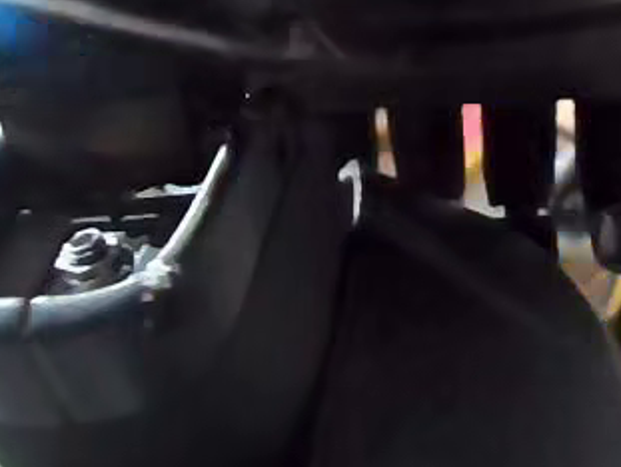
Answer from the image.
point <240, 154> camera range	63 mm
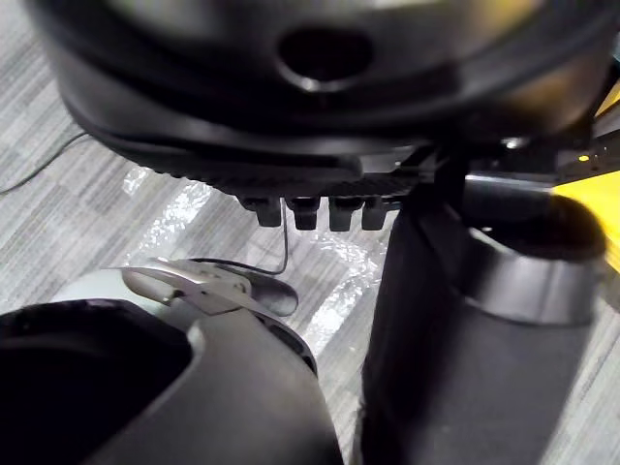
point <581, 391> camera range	693 mm
